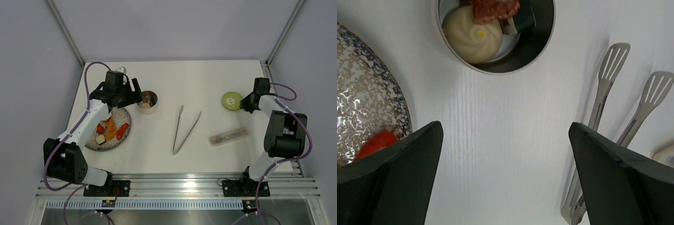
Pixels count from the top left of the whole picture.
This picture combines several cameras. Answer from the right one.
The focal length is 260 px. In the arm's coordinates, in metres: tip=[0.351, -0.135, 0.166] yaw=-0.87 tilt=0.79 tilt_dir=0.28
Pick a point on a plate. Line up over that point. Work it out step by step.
Plate: pixel (347, 79)
Spot straight below the gripper: (456, 91)
Offset right in the image ≈ -0.105 m
Offset up in the image ≈ 0.017 m
Image right, in the arm's axes = (cos(yaw), sin(yaw)) = (cos(-0.87), sin(-0.87)) = (0.645, -0.764)
Image up, in the arm's axes = (-sin(yaw), cos(yaw)) = (0.764, 0.645)
Move = offset right · image right + offset up · image up = -0.105 · (0.645, -0.764) + 0.017 · (0.764, 0.645) = (-0.055, 0.091) m
New position = tip + move = (0.351, -0.135) + (-0.055, 0.091) = (0.296, -0.044) m
Length of the move = √((-0.055)² + 0.091²) = 0.106 m
Already lined up (within 0.02 m)? 0.106 ≥ 0.02, so no
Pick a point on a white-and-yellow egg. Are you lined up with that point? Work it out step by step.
White-and-yellow egg: pixel (472, 35)
Spot straight below the gripper: (456, 91)
Offset right in the image ≈ 0.009 m
Offset up in the image ≈ 0.060 m
Image right, in the arm's axes = (cos(yaw), sin(yaw)) = (cos(-0.87), sin(-0.87)) = (0.645, -0.764)
Image up, in the arm's axes = (-sin(yaw), cos(yaw)) = (0.764, 0.645)
Move = offset right · image right + offset up · image up = 0.009 · (0.645, -0.764) + 0.060 · (0.764, 0.645) = (0.052, 0.032) m
New position = tip + move = (0.351, -0.135) + (0.052, 0.032) = (0.403, -0.103) m
Length of the move = √(0.052² + 0.032²) = 0.061 m
Lined up (within 0.02 m)? 0.061 ≥ 0.02, so no
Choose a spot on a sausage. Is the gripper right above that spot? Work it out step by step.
Sausage: pixel (379, 142)
Spot straight below the gripper: (456, 91)
Offset right in the image ≈ -0.079 m
Offset up in the image ≈ -0.041 m
Image right, in the arm's axes = (cos(yaw), sin(yaw)) = (cos(-0.87), sin(-0.87)) = (0.645, -0.764)
Image up, in the arm's axes = (-sin(yaw), cos(yaw)) = (0.764, 0.645)
Move = offset right · image right + offset up · image up = -0.079 · (0.645, -0.764) + (-0.041) · (0.764, 0.645) = (-0.082, 0.034) m
New position = tip + move = (0.351, -0.135) + (-0.082, 0.034) = (0.269, -0.101) m
Length of the move = √((-0.082)² + 0.034²) = 0.089 m
Lined up (within 0.02 m)? 0.089 ≥ 0.02, so no
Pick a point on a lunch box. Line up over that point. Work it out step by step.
Lunch box: pixel (523, 47)
Spot straight below the gripper: (456, 91)
Offset right in the image ≈ 0.070 m
Offset up in the image ≈ 0.051 m
Image right, in the arm's axes = (cos(yaw), sin(yaw)) = (cos(-0.87), sin(-0.87)) = (0.645, -0.764)
Image up, in the arm's axes = (-sin(yaw), cos(yaw)) = (0.764, 0.645)
Move = offset right · image right + offset up · image up = 0.070 · (0.645, -0.764) + 0.051 · (0.764, 0.645) = (0.084, -0.021) m
New position = tip + move = (0.351, -0.135) + (0.084, -0.021) = (0.435, -0.156) m
Length of the move = √(0.084² + (-0.021)²) = 0.087 m
Already lined up (within 0.02 m)? 0.087 ≥ 0.02, so no
